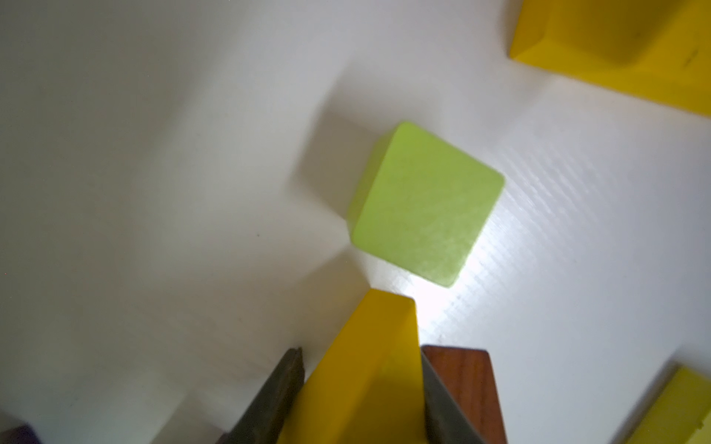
To be level with the yellow block @ <635, 47>, the gripper must still advance 0.6 inches.
For the jaws to point directly at the light-green cube @ <428, 191>, the camera frame direction is up.
The end-effector-frame vertical offset from the gripper line to the yellow block @ <635, 47> comes out to 3.8 inches up.
To line up with the light-green cube @ <428, 191>, the gripper must shift right.
Relative to the end effector, the yellow block @ <635, 47> falls on the right.
